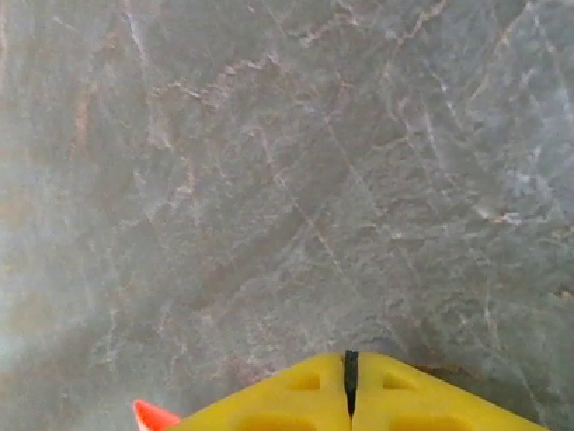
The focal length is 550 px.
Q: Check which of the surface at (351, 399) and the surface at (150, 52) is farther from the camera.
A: surface at (150, 52)
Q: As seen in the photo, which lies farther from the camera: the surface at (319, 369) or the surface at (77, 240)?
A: surface at (77, 240)
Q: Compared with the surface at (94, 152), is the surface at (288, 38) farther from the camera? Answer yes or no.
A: No.
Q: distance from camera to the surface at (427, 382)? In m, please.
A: 0.08
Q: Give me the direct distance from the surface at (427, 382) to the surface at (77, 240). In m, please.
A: 0.19
